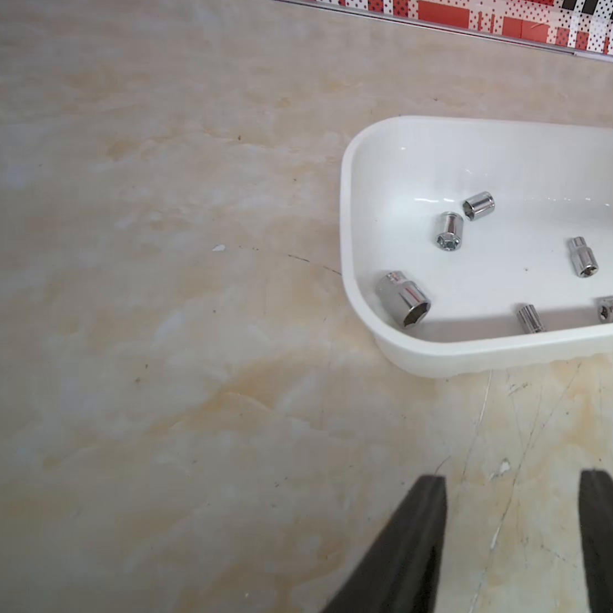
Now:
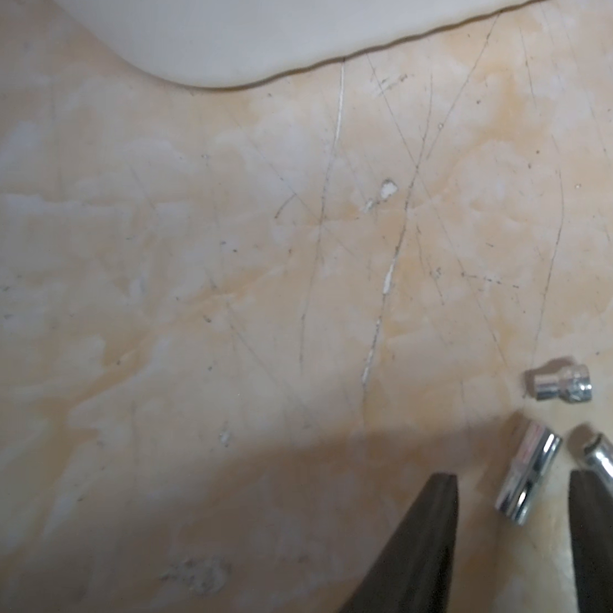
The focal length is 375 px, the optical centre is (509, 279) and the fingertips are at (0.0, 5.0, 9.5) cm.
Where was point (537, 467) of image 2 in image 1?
out of view
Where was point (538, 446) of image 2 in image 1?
out of view
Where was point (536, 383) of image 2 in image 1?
out of view
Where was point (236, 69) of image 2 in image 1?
[438, 373]
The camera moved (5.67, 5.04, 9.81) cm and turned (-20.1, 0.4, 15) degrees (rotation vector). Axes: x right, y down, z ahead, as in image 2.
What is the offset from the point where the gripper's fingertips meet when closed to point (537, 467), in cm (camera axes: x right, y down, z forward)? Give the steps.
Same point in image 1: out of view, so can't triangulate
Estimated depth ≈ 11.2 cm
Right of the camera ≈ 0.8 cm
Down from the camera ≈ 5.3 cm
From the fingertips = (right, down, depth) − fingertips = (0.8, 5.3, 11.2) − (0.0, 5.0, 9.5) = (0.8, 0.3, 1.7) cm
Would the fingertips close on that exact spot? maybe
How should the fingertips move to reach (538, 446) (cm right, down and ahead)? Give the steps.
Same point in image 1: out of view, so can't triangulate
Estimated depth ≈ 11.4 cm
Right of the camera ≈ 0.9 cm
Down from the camera ≈ 4.8 cm
From the fingertips = (right, down, depth) − fingertips = (0.9, 4.8, 11.4) − (0.0, 5.0, 9.5) = (0.9, -0.2, 1.9) cm
Would the fingertips close on that exact spot? no
